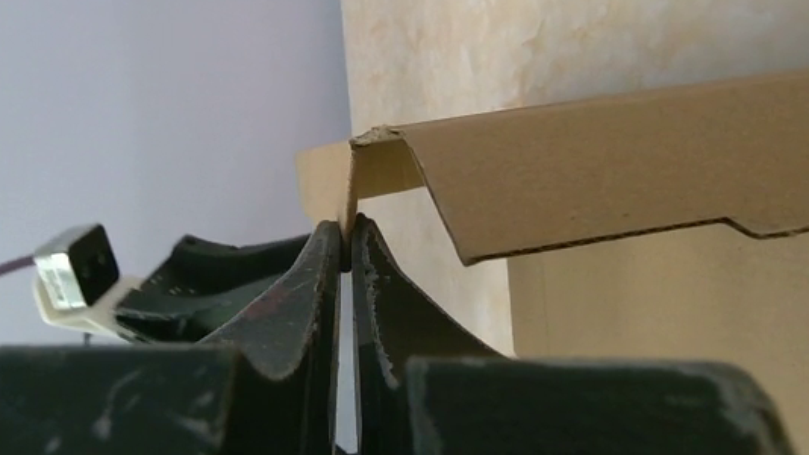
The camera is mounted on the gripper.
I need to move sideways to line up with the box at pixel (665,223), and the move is 2.3 inches to the right.
